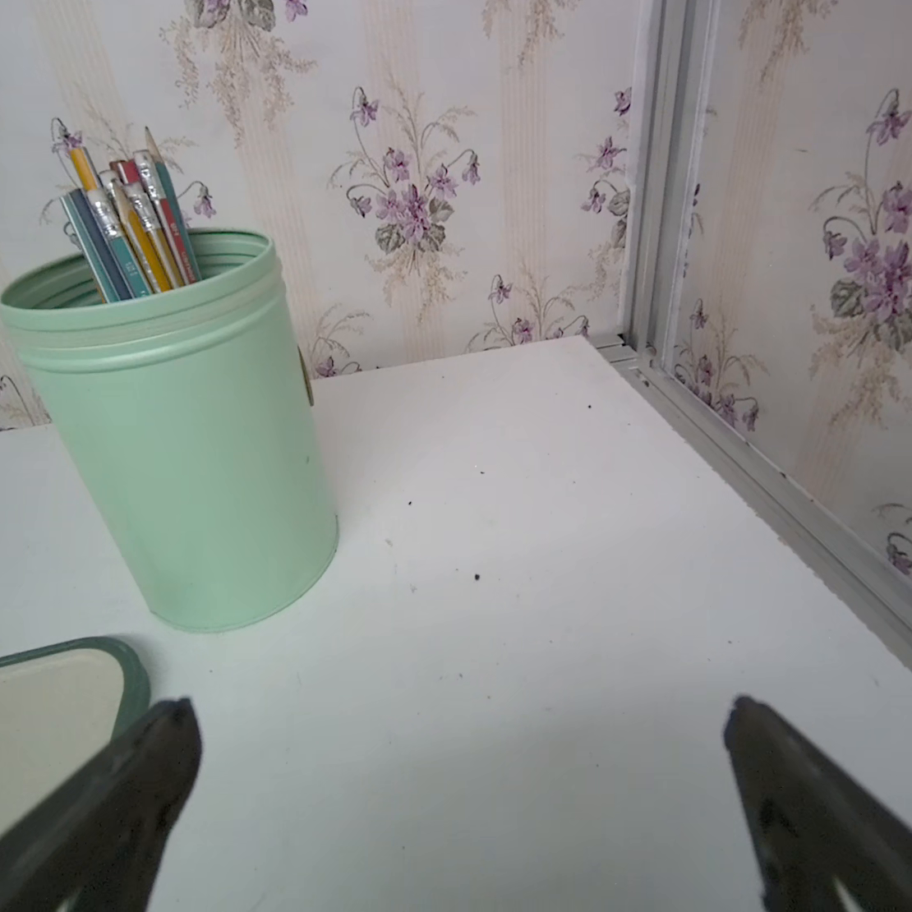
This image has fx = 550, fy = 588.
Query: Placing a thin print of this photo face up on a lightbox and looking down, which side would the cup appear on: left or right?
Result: Left
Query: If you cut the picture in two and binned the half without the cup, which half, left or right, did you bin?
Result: Right
